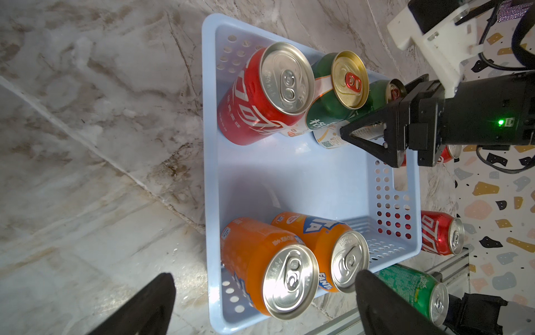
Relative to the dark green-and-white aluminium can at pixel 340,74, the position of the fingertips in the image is lower.
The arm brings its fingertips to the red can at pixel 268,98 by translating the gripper 0.3 centimeters right, 7.2 centimeters up and 8.9 centimeters forward.
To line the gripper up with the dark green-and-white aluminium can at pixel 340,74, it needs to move 7.4 centimeters right.
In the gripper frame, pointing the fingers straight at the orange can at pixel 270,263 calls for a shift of 0.5 centimeters right and 3.1 centimeters down.
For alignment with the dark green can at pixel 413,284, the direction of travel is right.
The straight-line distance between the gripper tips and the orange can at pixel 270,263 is 4.7 centimeters.
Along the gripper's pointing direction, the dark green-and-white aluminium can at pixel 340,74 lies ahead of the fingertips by 14.0 centimeters.
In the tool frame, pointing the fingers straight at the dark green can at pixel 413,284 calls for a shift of 21.7 centimeters right and 16.7 centimeters down.
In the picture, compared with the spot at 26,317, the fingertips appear higher.
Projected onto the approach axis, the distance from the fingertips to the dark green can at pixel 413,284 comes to 11.3 centimeters.
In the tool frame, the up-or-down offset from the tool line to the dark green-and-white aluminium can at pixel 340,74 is 8.7 centimeters up.
